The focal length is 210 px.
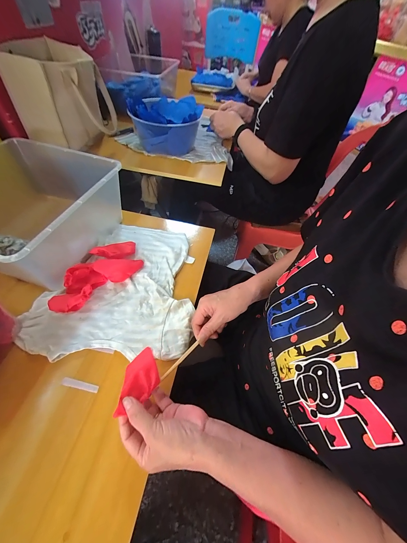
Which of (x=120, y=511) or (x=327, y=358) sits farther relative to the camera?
(x=120, y=511)

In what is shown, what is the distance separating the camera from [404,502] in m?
0.140

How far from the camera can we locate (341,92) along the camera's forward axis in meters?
0.516

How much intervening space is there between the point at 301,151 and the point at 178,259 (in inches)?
18.90

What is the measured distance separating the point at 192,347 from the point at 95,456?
19.1cm

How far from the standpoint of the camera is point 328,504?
8.48 inches

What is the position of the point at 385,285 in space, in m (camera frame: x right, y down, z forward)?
(0.148, 0.012, 0.170)

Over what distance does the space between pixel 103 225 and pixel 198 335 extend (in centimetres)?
36.2

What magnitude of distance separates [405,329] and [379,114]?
2663 millimetres

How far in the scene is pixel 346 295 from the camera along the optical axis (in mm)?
202

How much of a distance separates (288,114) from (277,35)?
2.979 ft

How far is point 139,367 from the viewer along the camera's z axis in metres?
0.305

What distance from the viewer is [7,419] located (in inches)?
12.09

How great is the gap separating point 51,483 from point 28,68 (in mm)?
784

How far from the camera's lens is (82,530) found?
247 millimetres

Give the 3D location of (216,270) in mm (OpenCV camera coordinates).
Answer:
(34, -2, 550)

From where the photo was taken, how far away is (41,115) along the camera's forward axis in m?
0.553

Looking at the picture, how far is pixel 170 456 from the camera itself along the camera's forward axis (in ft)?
0.780

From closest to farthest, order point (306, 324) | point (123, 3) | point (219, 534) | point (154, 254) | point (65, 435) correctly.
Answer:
point (306, 324)
point (65, 435)
point (154, 254)
point (219, 534)
point (123, 3)

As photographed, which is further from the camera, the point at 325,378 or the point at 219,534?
the point at 219,534

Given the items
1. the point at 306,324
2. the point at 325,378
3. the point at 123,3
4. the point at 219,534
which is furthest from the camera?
the point at 123,3

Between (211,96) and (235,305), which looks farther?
(211,96)

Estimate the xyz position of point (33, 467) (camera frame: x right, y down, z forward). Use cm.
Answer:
(-22.5, 25.9, 27.7)
